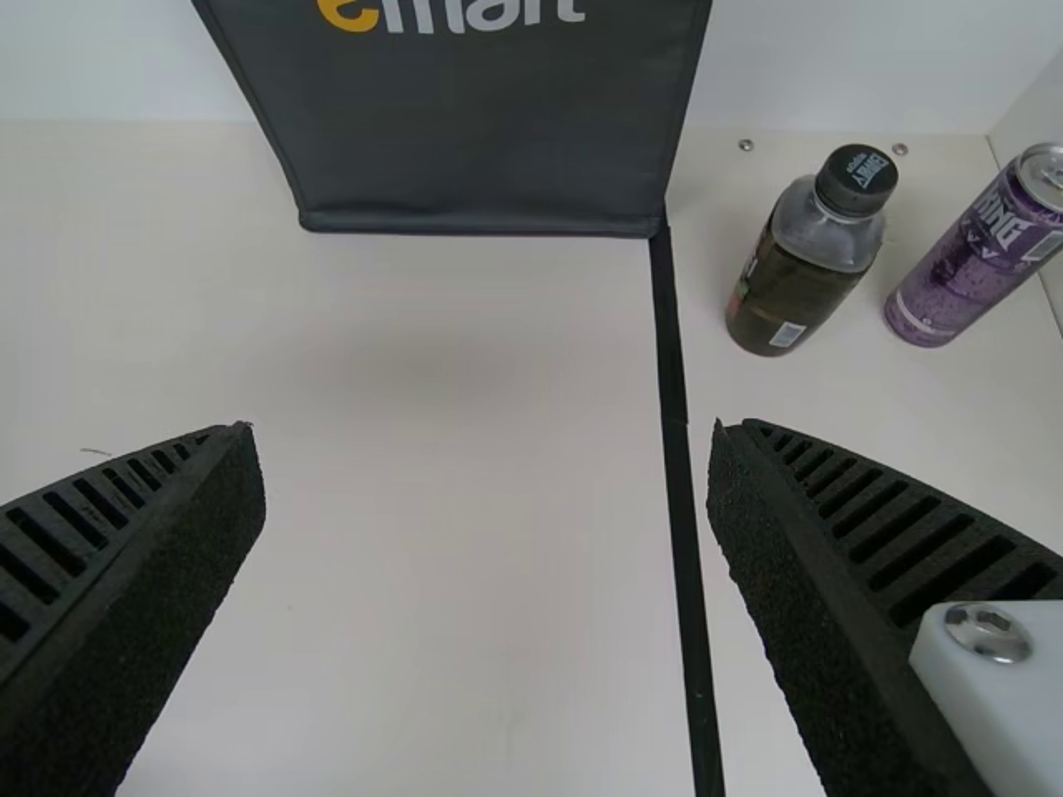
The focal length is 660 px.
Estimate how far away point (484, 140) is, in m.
0.460
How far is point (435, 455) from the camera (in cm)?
45.9
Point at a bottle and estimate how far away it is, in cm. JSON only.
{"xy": [806, 259], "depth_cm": 39.1}
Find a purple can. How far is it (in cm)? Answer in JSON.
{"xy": [982, 248], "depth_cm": 40.8}
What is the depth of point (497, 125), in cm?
44.7
